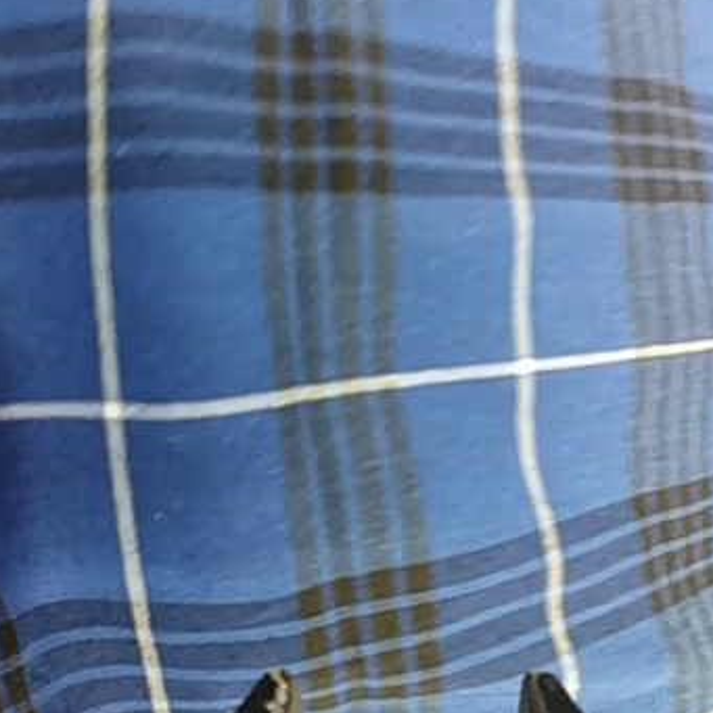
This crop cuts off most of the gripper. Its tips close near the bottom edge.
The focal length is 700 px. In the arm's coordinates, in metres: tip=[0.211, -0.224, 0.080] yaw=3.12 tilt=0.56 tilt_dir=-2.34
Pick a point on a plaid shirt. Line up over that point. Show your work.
Plaid shirt: pixel (429, 262)
Going straight down, the gripper lands at: (297, 569)
Error right in the picture ≈ 0.035 m
Error up in the picture ≈ 0.070 m
Picture right, in the arm's axes = (cos(yaw), sin(yaw)) = (cos(3.12), sin(3.12)) = (-1.000, 0.022)
Picture up, in the arm's axes = (-sin(yaw), cos(yaw)) = (-0.022, -1.000)
Move = error right · picture right + error up · picture up = 0.035 · (-1.000, 0.022) + 0.070 · (-0.022, -1.000) = (-0.037, -0.069) m
New position = tip + move = (0.211, -0.224) + (-0.037, -0.069) = (0.174, -0.293) m
Distance to move = √((-0.037)² + (-0.069)²) = 0.078 m
Lined up before the move (within 0.02 m)? 0.078 ≥ 0.02, so no
